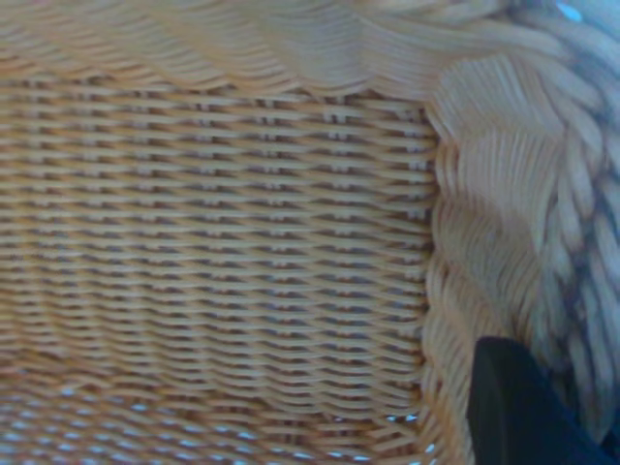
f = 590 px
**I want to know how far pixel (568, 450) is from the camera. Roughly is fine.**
Approx. 8 centimeters.

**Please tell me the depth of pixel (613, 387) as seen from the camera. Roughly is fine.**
Approx. 11 centimeters.

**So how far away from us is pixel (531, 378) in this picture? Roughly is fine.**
Approx. 11 centimeters.

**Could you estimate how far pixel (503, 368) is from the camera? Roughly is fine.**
Approx. 11 centimeters.

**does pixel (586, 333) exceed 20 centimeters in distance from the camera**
No.

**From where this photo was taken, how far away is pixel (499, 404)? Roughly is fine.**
Approx. 10 centimeters.

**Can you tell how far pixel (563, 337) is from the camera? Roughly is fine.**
Approx. 12 centimeters.

